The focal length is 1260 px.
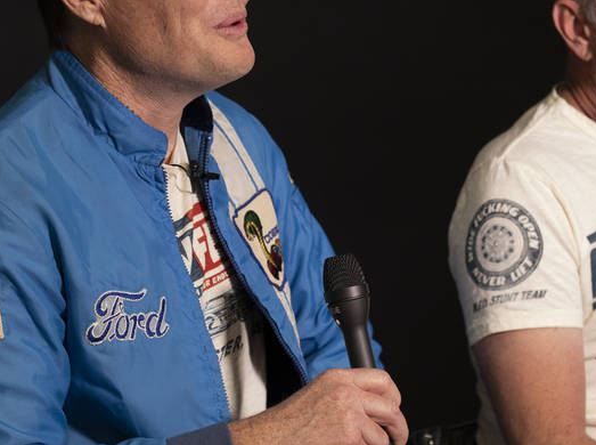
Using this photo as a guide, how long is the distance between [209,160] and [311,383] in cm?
39

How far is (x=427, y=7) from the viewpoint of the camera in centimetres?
394

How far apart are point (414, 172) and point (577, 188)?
216cm

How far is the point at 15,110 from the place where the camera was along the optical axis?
1.39 meters

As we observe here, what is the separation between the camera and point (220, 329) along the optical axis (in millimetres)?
1476

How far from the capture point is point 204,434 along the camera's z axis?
4.03 ft

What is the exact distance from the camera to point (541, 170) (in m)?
1.81

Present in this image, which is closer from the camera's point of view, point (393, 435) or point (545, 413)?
point (393, 435)

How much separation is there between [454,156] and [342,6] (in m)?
0.59

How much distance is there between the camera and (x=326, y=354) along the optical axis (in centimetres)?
167

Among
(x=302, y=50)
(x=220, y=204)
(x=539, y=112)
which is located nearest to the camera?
(x=220, y=204)

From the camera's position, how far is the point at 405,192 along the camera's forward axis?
3.97m

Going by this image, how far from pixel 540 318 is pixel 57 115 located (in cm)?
70

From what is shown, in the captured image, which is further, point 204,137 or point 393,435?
point 204,137

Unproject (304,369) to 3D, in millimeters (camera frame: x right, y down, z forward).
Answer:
(8, 176, 1513)

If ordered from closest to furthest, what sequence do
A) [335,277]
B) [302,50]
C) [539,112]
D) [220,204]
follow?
[335,277] → [220,204] → [539,112] → [302,50]

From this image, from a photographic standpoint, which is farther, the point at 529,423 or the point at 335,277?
the point at 529,423

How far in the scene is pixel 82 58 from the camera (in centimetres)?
149

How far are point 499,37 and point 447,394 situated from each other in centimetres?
115

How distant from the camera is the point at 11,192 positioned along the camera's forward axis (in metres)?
1.29

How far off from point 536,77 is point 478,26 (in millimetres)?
247

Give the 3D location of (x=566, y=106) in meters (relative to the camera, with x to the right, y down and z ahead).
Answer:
(0.42, -0.18, 1.96)

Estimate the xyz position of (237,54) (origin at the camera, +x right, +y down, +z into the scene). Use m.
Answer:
(-0.07, -0.19, 1.44)
